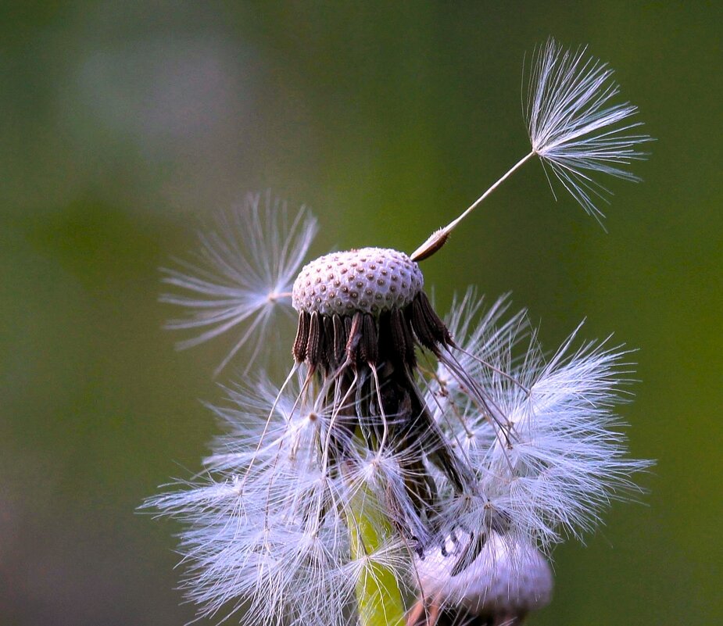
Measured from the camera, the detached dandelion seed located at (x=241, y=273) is 3.4 inches away.
